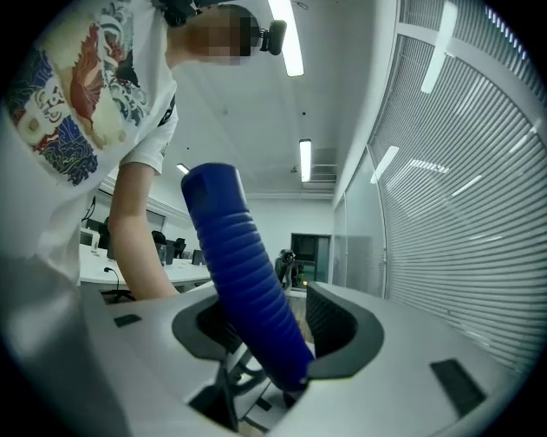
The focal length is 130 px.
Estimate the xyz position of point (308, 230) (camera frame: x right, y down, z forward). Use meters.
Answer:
(1.045, 0.367, 3.860)

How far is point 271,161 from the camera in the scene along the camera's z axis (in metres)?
3.69

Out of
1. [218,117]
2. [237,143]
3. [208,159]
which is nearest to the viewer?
[218,117]

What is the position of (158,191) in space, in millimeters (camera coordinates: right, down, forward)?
(-3864, -906, 3540)

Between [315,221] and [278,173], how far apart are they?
6.442 ft

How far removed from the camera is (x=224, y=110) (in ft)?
7.37

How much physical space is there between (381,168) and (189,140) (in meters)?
4.31

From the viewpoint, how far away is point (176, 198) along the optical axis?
13.689ft

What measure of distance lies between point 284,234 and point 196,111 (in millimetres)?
3968

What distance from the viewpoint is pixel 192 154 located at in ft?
11.61

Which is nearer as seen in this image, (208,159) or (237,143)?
(237,143)

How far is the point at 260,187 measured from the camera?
4.51 meters

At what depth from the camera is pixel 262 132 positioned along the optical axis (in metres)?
2.79

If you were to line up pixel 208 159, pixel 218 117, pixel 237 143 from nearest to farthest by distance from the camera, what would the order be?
pixel 218 117, pixel 237 143, pixel 208 159

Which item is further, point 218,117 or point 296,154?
point 296,154

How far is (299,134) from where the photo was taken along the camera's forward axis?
272.2 centimetres

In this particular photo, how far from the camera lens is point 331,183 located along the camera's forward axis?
11.678 ft

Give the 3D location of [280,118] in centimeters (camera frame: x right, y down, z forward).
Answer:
(13.9, -213.4, 240.9)

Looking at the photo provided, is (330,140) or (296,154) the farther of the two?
(296,154)

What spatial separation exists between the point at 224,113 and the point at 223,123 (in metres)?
0.27

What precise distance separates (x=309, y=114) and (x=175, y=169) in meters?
4.59

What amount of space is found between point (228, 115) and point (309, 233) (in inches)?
146.57

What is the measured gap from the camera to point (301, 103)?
2017 mm
